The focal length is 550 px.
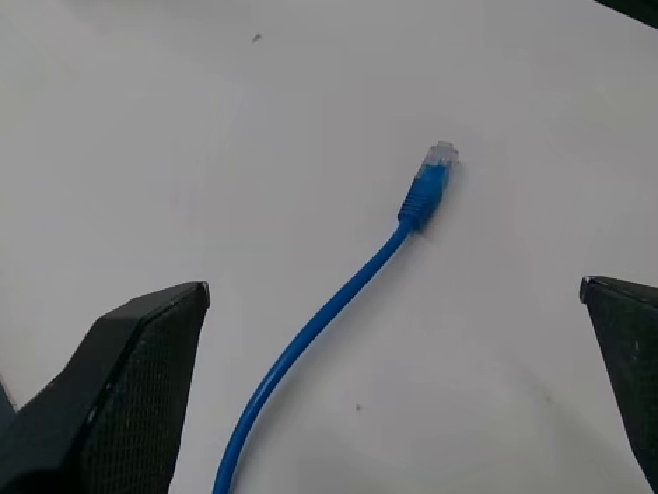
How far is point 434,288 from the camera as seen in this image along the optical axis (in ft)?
0.638

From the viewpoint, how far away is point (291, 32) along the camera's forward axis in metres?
0.270

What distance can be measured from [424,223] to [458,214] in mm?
14

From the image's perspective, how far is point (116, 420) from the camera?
0.210 ft

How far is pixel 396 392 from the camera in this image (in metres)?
0.173

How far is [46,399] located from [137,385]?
10 millimetres

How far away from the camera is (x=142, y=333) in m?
0.074

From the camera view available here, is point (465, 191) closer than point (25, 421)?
No

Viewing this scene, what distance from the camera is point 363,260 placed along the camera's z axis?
201 millimetres

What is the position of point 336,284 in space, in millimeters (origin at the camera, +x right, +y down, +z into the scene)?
(3, 13, 195)

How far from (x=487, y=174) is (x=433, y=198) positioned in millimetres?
34

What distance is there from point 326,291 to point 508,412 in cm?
7.1

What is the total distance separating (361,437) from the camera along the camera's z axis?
0.538 ft

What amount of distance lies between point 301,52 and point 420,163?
86 millimetres

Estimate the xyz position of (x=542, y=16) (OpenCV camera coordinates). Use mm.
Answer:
(110, -119, 281)

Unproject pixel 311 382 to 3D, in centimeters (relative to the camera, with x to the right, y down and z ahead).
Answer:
(-0.5, 4.3, 17.5)

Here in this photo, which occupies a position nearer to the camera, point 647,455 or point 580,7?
point 647,455

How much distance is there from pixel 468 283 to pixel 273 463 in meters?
0.090

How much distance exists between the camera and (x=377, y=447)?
162 millimetres

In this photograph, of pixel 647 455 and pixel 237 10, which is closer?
pixel 647 455

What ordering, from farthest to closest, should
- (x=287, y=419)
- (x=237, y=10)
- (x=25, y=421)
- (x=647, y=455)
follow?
(x=237, y=10) → (x=287, y=419) → (x=647, y=455) → (x=25, y=421)

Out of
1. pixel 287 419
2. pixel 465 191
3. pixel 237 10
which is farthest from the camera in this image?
pixel 237 10

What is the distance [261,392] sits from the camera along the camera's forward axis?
16.5cm
